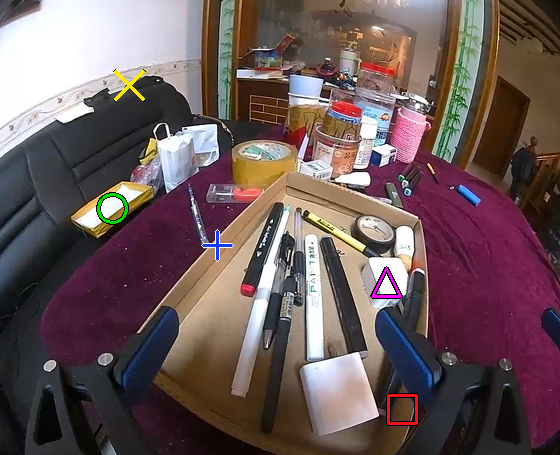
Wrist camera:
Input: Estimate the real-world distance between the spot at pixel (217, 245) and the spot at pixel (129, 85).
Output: I get 52.2in.
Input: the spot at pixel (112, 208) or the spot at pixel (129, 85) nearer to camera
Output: Should be the spot at pixel (112, 208).
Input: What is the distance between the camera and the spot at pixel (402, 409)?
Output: About 4.5in.
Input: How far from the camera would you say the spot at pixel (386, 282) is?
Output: Its depth is about 8.1in.
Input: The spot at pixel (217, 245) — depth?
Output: 8.6in from the camera.
